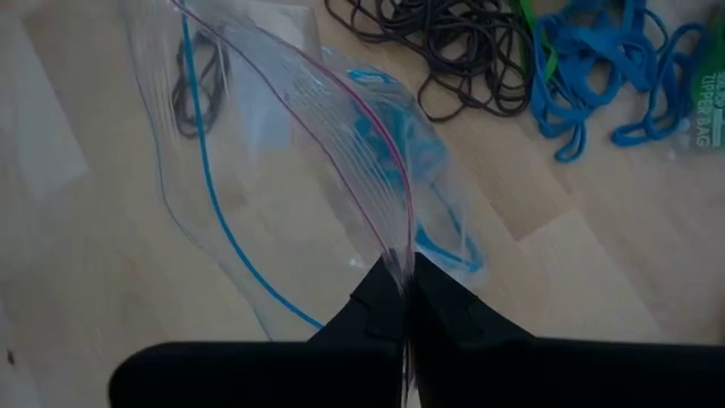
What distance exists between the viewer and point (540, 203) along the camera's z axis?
225 millimetres

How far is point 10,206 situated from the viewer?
0.808 feet

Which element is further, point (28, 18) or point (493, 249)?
point (28, 18)

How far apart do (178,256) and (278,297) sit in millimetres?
70

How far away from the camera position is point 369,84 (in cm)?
24.3

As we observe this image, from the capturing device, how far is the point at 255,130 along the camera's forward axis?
0.798 ft

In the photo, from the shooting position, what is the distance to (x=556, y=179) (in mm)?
227

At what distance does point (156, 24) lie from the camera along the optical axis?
0.26m

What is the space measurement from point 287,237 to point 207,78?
4.89 inches

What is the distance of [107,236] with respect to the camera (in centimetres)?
23.9

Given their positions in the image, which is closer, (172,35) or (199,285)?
(199,285)

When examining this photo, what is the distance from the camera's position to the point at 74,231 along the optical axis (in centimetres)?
24.1

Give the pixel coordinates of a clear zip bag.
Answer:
(283, 147)

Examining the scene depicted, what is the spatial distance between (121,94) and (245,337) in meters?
0.19

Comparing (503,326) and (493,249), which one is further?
(493,249)

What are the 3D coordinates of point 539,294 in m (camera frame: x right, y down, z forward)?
(0.103, 0.052, 0.217)

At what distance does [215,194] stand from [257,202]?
1.13 inches

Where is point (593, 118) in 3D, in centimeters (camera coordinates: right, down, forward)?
(14.4, -5.6, 23.1)
